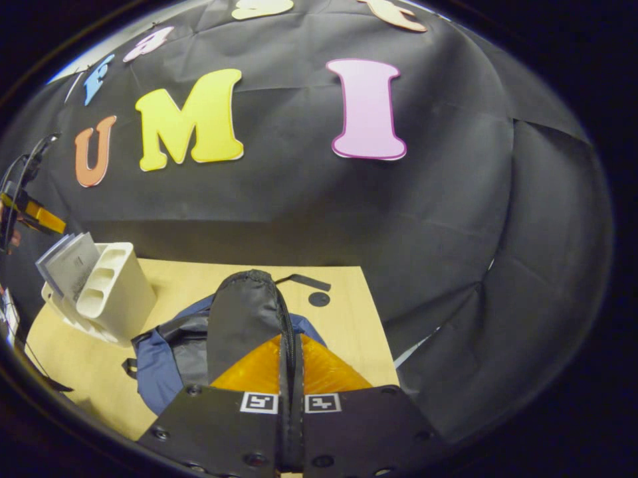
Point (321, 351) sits 4.3 inches from the camera.
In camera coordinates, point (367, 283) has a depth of 27.6 inches.
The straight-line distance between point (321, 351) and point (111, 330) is 18.5 inches.
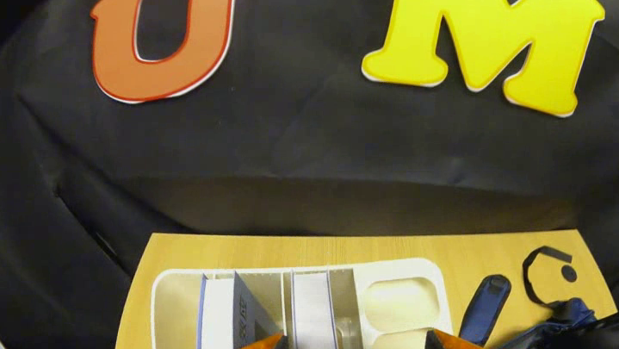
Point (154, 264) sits 18.0 inches from the camera.
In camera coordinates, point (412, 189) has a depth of 17.2 inches.
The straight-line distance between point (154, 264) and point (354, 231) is 16.4 inches.
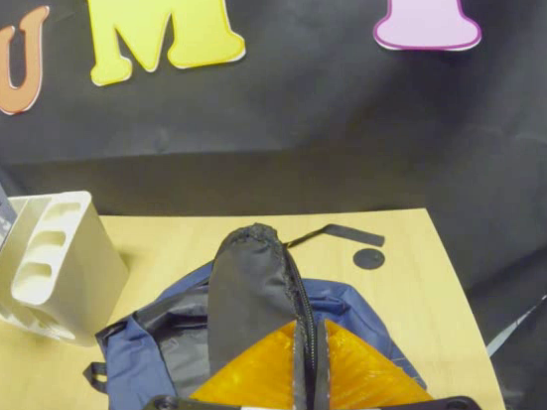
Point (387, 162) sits 23.0 inches from the camera.
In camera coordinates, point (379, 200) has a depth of 25.7 inches.
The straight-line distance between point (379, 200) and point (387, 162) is 4.1 inches.
